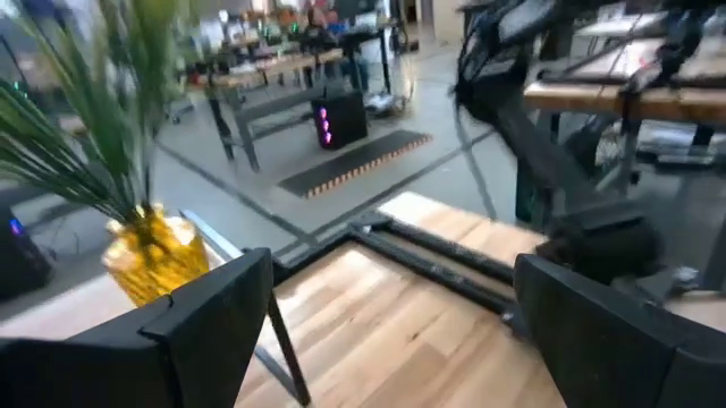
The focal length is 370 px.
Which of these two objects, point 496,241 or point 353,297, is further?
point 496,241

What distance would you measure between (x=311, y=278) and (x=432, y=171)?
251.3cm

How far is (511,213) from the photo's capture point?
222.6 cm

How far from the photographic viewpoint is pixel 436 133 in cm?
379.3

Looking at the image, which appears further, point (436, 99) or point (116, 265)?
point (436, 99)

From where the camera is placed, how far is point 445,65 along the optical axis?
551.9cm

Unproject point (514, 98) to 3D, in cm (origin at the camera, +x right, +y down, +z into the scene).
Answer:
(18.9, -13.9, 46.6)

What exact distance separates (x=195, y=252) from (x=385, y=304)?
295mm

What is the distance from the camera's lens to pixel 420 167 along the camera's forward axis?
10.223 ft

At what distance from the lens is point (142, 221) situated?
0.274 meters

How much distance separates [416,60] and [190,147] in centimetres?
336.3

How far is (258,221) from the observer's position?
2657 millimetres

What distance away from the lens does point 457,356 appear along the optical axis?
0.425 metres

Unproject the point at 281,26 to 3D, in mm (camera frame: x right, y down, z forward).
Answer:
(-810, -1745, 3536)

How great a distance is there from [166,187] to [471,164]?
279.2 cm

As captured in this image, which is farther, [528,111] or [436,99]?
[436,99]

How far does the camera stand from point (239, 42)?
322.3cm

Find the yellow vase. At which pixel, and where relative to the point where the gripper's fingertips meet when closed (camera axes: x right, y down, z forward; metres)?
(153, 255), offset (-0.172, 0.018, 0.170)
